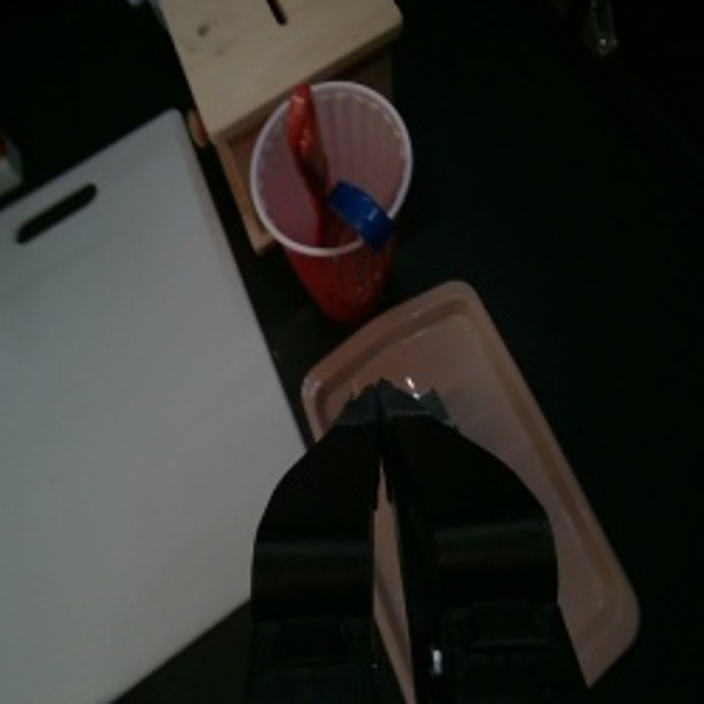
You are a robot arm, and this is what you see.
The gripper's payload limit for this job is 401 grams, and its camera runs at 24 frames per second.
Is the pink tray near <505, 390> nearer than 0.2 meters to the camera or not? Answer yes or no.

No.

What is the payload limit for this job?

401 grams

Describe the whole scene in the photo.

A black gripper reaches over a pinkish tray on a dark surface. A large white board lies to the left, and a ribbed cup holding a red item and a blue item stands beyond the tray. Behind the cup is a light wooden object with a dark slot in its top.

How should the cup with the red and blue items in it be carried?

Hold it gently and keep it upright so that nothing falls out.

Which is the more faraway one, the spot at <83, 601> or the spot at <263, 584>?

The spot at <83, 601>.

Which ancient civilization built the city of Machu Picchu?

The Inca civilization built Machu Picchu.

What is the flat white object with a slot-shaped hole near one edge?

It looks like a plastic cutting board.

